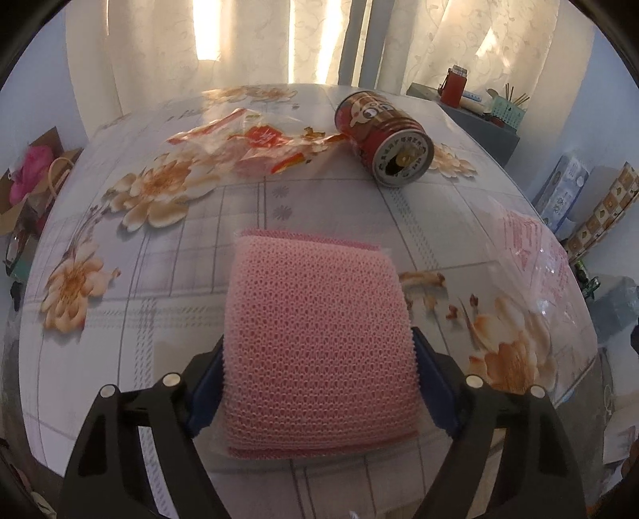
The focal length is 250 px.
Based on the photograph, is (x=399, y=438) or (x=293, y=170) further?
(x=293, y=170)

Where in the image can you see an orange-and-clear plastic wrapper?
(256,144)

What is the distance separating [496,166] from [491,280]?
0.231m

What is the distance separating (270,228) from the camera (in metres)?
0.160

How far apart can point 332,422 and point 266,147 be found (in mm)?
208

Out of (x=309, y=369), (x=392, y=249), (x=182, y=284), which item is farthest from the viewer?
(x=392, y=249)

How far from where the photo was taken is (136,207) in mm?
163

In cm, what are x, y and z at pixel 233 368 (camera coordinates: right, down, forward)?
(-3.0, 3.5, 7.7)

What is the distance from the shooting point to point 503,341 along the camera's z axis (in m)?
0.121

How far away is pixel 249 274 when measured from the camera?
3.72 inches

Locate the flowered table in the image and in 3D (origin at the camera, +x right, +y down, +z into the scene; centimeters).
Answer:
(200, 248), at (-7.8, -1.2, 14.6)

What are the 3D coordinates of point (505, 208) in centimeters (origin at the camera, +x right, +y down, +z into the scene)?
(20.0, -6.3, 20.4)

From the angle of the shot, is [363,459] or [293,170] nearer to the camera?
[363,459]

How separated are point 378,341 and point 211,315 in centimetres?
8.7

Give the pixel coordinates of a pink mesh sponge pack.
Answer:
(316, 339)

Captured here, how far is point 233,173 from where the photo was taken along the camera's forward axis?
19.2 cm

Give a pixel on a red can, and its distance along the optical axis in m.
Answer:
(383, 138), 0.157 m

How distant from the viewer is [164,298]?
0.405ft

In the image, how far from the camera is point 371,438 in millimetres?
78

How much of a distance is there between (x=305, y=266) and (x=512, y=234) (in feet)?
0.613

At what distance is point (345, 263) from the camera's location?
0.106 meters
